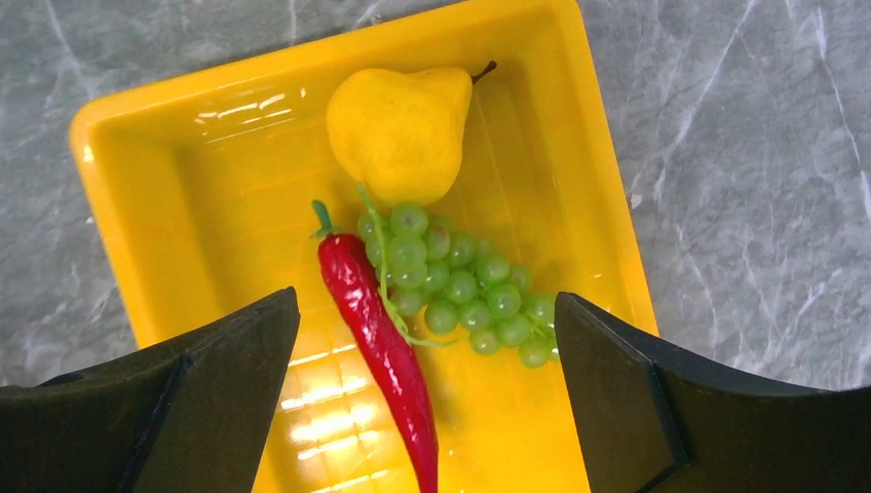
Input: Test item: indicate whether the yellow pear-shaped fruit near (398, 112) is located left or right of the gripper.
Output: left
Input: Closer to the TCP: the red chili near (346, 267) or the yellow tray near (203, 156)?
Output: red chili
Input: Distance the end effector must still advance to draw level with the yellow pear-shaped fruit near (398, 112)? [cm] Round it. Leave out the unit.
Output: 10
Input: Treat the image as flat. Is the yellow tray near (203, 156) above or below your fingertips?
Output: above
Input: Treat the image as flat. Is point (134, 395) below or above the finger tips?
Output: below
